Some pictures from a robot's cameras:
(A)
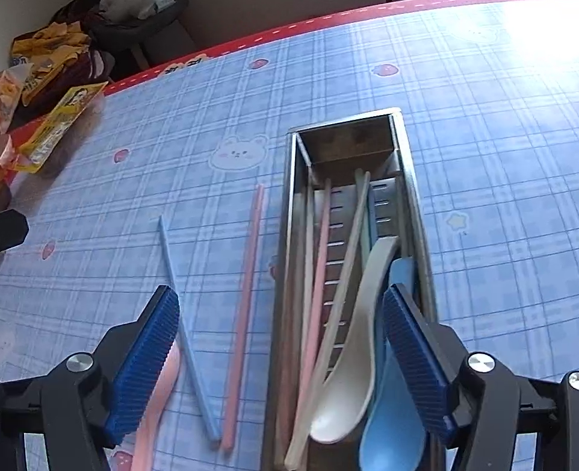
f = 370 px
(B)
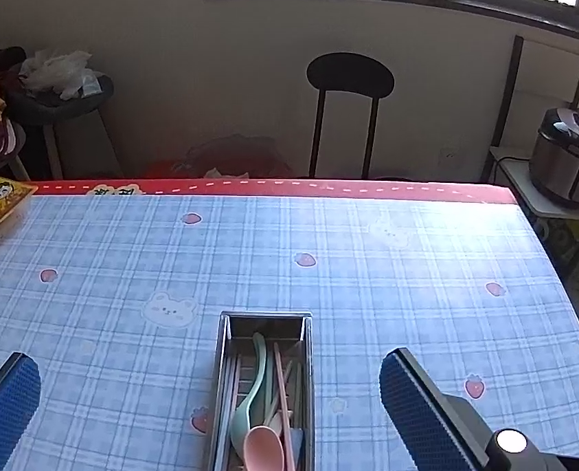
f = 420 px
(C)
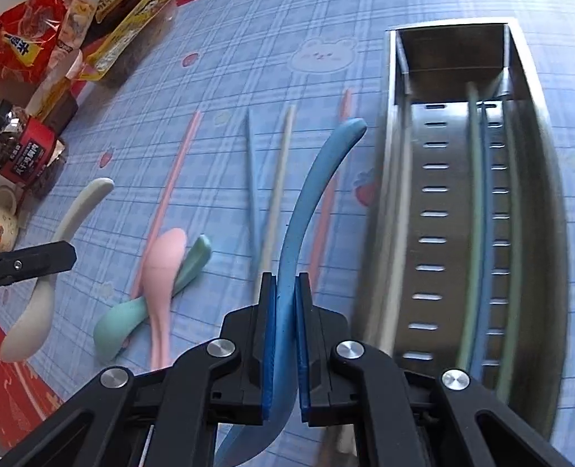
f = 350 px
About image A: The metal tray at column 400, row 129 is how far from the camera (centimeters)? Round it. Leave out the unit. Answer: 27
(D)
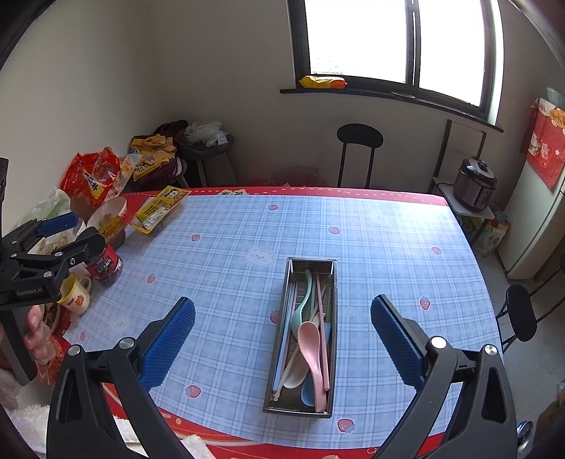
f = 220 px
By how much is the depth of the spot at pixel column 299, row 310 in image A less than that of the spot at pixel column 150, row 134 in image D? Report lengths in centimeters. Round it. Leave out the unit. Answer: 80
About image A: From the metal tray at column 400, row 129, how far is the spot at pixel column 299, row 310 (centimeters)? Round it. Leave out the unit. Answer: 16
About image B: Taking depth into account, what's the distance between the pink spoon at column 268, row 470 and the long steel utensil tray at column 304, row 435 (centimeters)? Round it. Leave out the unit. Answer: 5
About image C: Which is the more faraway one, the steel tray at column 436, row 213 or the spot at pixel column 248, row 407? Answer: steel tray at column 436, row 213
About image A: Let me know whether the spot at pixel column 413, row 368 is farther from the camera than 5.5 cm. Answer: Yes
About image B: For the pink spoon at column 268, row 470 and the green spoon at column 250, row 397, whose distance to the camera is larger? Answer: green spoon
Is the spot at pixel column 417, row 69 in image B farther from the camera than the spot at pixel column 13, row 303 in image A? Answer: Yes
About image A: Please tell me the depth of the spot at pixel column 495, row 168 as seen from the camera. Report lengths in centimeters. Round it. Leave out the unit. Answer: 27
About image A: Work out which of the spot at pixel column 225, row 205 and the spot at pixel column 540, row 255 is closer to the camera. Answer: spot at pixel column 540, row 255
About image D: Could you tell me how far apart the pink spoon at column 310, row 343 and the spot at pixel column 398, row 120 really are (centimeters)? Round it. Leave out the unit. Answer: 128
